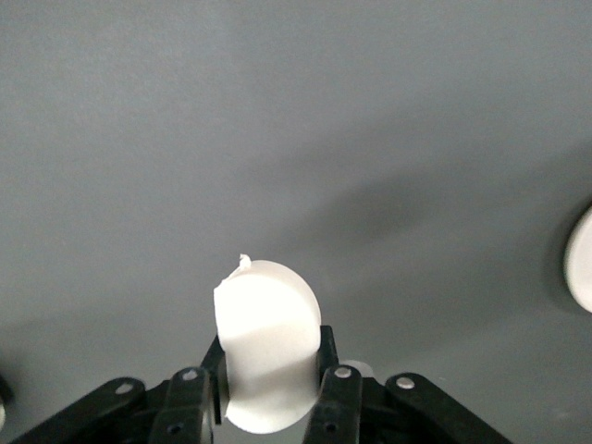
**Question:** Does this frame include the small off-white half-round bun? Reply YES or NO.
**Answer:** YES

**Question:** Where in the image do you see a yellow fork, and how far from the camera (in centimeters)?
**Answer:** yellow fork not found

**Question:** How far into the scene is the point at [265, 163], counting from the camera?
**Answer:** 38.1cm

